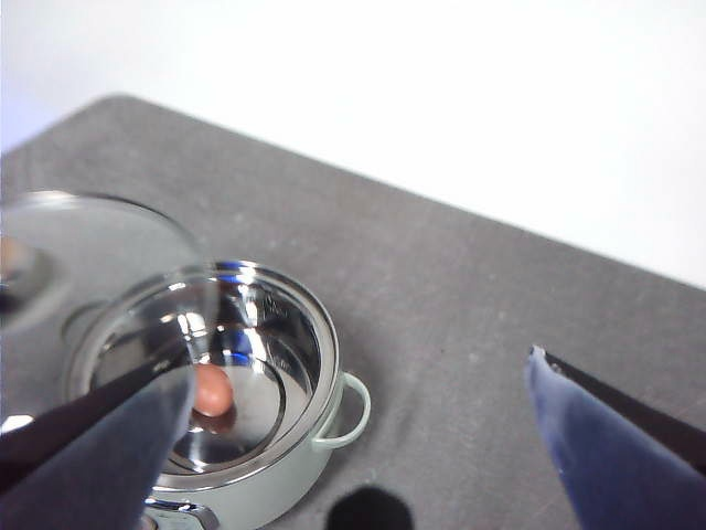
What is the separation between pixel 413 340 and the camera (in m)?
0.649

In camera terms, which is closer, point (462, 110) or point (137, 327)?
point (137, 327)

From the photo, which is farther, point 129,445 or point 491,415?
point 491,415

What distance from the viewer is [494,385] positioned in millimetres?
613

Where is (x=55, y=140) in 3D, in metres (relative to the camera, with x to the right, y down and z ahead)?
(-0.541, -0.217, 0.884)

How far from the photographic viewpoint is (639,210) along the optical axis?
71.8cm

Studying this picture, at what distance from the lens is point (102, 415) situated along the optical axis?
0.295ft

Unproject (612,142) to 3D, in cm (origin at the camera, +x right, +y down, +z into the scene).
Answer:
(33.7, -16.2, 67.1)

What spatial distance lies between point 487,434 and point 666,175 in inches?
16.70

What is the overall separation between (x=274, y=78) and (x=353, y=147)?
0.171 m

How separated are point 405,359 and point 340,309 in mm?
112

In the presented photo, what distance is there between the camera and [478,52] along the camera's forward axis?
2.188ft

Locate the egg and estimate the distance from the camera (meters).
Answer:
[212, 391], 0.469 meters

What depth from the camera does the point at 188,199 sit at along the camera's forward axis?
803mm

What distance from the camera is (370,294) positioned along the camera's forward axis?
0.699 meters

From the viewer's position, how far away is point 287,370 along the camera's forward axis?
55.6 cm

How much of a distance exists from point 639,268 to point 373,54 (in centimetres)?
51.8

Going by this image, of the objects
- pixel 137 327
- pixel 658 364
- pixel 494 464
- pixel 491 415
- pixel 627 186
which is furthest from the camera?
pixel 627 186
